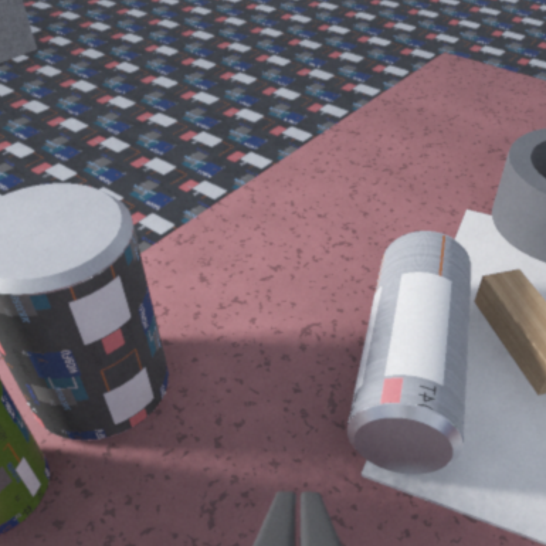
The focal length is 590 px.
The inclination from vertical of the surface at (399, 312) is 63°.
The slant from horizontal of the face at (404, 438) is 90°.
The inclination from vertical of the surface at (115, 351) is 0°.
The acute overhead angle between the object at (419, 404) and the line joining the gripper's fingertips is 78°.
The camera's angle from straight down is 49°.
